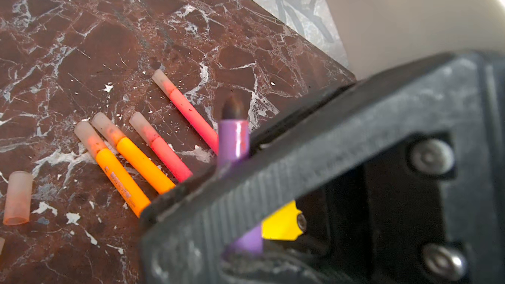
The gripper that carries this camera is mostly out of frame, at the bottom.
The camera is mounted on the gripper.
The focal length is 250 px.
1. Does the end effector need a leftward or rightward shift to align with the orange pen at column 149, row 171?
Left.
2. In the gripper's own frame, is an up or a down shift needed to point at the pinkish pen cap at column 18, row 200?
Down.
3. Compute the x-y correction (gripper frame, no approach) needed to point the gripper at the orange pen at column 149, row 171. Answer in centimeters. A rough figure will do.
6 centimeters left, 4 centimeters down.
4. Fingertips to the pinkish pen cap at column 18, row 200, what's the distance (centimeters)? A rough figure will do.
~18 centimeters.
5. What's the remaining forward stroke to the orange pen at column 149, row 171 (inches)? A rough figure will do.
~5 inches.
